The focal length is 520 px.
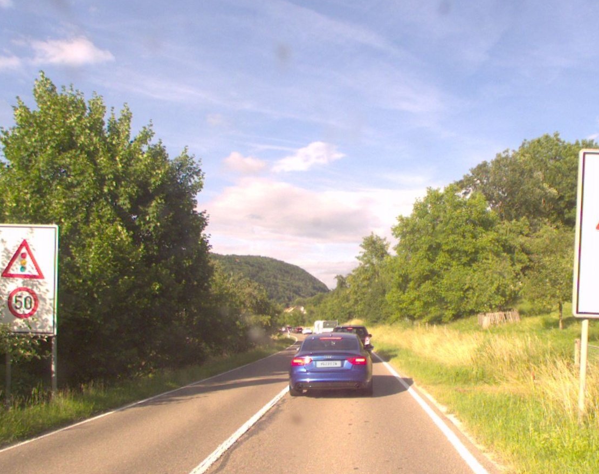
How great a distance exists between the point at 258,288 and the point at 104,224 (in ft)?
101

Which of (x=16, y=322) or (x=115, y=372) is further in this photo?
(x=115, y=372)

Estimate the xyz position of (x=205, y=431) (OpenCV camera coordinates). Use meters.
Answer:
(-1.37, 2.80, 7.47)

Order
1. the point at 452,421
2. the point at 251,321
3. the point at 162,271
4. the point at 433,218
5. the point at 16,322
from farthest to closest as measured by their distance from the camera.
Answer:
the point at 433,218 > the point at 251,321 > the point at 162,271 > the point at 16,322 > the point at 452,421

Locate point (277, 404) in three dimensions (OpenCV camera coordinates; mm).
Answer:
(-429, 3225, 9954)

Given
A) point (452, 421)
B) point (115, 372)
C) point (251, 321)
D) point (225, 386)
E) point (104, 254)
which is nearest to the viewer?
point (452, 421)

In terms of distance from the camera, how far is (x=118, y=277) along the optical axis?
14.1 metres

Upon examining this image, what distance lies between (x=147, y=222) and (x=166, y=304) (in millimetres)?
2495

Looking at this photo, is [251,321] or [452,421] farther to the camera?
[251,321]

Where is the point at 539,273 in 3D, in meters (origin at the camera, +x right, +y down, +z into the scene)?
(11.87, 1.78, 24.95)

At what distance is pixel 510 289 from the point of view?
3285 centimetres

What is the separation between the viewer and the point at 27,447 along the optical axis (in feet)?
22.3

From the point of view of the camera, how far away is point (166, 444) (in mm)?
6650

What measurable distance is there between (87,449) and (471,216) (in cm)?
4133

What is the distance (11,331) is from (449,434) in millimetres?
8075

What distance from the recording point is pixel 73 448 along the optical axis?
6502mm

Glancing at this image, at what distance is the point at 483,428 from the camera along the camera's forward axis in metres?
6.75

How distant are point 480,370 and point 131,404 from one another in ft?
29.2

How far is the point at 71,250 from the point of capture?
13.9 meters

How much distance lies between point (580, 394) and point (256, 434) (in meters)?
4.57

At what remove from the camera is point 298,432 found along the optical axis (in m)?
7.30

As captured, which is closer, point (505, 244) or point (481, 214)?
point (481, 214)

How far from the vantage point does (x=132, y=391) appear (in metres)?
11.6
